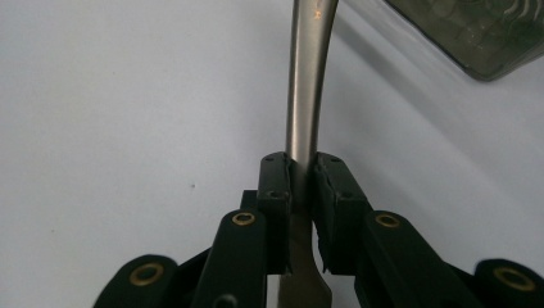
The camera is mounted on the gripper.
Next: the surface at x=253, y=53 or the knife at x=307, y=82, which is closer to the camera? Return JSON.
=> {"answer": "knife at x=307, y=82"}
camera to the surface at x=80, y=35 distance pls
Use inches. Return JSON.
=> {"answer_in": 6.2}
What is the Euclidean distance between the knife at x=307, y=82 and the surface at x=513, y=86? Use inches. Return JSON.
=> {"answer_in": 4.6}
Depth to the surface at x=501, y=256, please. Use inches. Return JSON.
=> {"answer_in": 4.9}
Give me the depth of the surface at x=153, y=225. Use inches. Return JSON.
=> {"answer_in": 5.5}
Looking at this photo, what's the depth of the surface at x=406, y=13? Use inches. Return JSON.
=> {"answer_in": 5.5}
